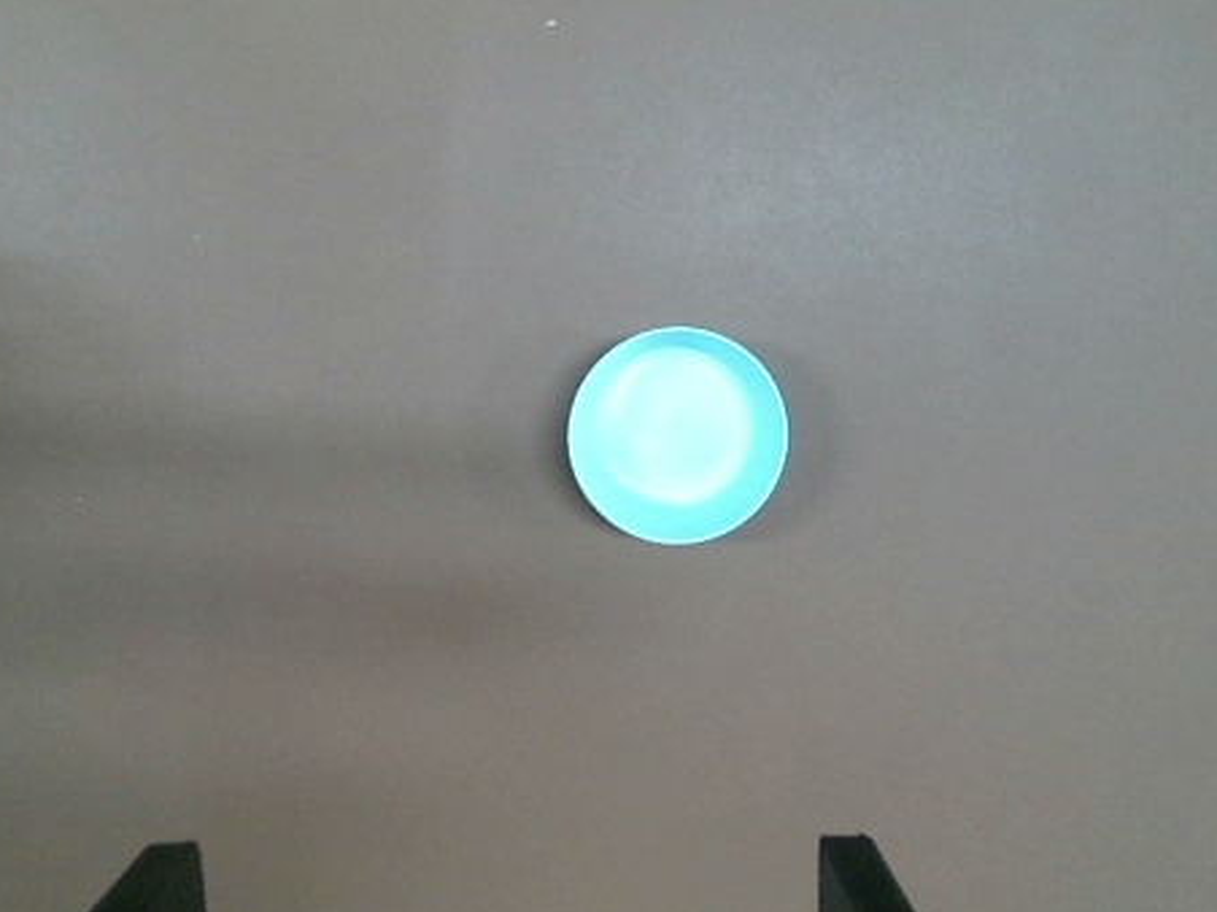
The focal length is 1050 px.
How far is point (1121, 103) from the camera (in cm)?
56.7
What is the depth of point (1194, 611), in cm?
61.6
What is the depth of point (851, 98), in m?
0.574
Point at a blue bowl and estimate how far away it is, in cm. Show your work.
Location: (678, 430)
Endpoints: (568, 435), (786, 435)
Apparent size = 786 - 568 = 218 px
Physical size: about 12.2 cm
Depth = focal length * physical size / apparent size = 1050 * 12.2 / 218 = 58.8 cm
